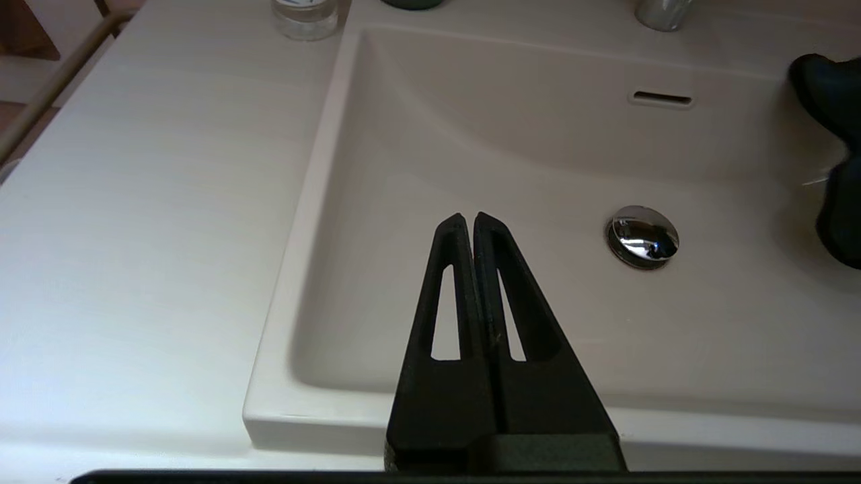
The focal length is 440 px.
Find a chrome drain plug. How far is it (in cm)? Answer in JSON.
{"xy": [641, 232], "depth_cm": 43.1}
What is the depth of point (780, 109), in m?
0.419
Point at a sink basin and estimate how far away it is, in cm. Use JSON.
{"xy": [542, 133], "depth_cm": 44.8}
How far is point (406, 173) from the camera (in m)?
0.399
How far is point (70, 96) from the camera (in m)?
0.398
